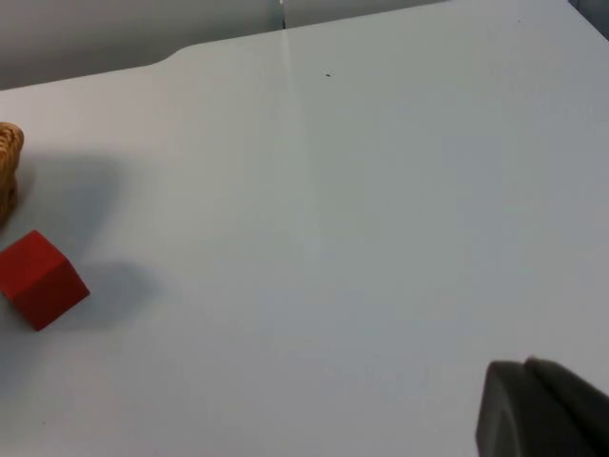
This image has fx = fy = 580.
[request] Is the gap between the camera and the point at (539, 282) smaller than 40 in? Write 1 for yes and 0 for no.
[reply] 1
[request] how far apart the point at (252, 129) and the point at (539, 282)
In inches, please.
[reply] 12.7
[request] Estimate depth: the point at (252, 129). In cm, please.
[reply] 61.6
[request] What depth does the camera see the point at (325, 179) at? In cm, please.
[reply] 56.0
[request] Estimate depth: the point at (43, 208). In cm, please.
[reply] 56.3
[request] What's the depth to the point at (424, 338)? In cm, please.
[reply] 44.0
